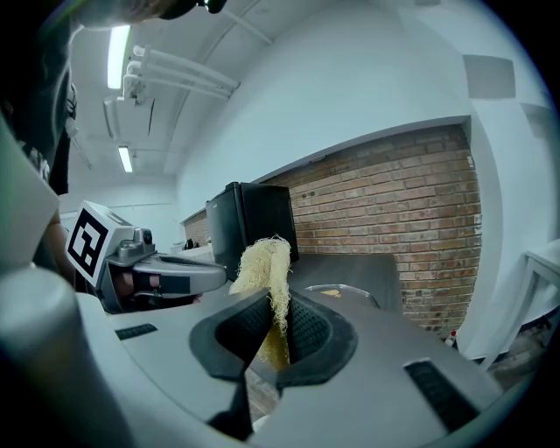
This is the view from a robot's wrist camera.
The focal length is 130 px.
camera-nearest of point [323, 136] and the scrubber at [264, 266]: The scrubber at [264, 266]
measured depth of point [173, 181]: 10.9 feet
point [276, 182] observed depth: 3.8 feet
distance point [276, 182] to the scrubber at [264, 266]: 3.6 feet
point [167, 171] or point [187, 206] in front: Point [187, 206]
which farther point [198, 212] or point [235, 265]: Point [198, 212]
line length point [323, 136] to point [235, 265]: 2.9 feet
